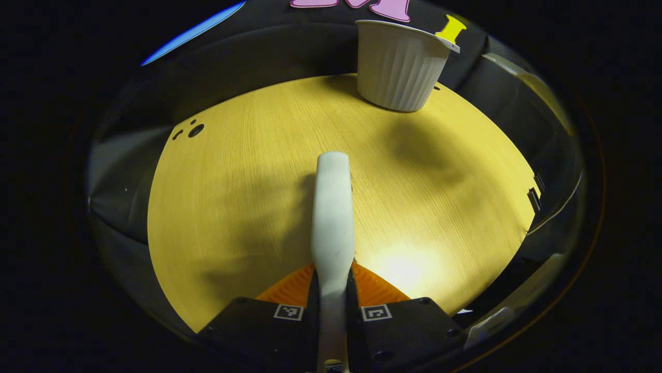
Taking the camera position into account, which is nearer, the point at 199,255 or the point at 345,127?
the point at 199,255

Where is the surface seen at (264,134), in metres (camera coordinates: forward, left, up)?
(0.267, 0.120, 0.112)

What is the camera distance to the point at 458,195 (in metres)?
0.219

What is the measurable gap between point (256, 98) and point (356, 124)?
278mm

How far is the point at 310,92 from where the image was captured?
352 mm

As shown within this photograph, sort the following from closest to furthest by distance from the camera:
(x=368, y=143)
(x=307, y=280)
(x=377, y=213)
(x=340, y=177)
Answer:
(x=307, y=280)
(x=340, y=177)
(x=377, y=213)
(x=368, y=143)

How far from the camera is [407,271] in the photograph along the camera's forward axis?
0.544 feet

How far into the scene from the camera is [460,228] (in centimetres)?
19.1

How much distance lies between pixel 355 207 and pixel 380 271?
0.097 metres

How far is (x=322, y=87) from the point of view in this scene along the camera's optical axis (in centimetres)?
36.8

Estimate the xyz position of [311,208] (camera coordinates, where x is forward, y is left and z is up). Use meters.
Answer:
(0.203, 0.024, -0.026)

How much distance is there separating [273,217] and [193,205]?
143mm

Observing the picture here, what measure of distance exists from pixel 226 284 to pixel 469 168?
1.517 ft

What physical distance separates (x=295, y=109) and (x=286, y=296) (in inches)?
14.06

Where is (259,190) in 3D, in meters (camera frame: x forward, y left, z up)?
(0.211, 0.097, -0.002)

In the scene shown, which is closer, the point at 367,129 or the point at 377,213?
the point at 377,213

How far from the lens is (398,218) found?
0.201 m

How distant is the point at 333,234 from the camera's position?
0.121 m

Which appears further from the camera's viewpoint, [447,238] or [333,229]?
[447,238]

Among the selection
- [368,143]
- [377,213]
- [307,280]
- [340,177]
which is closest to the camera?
[307,280]

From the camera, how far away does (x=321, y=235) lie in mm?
121

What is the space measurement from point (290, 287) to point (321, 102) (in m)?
0.382

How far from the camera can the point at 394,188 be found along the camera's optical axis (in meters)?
0.223
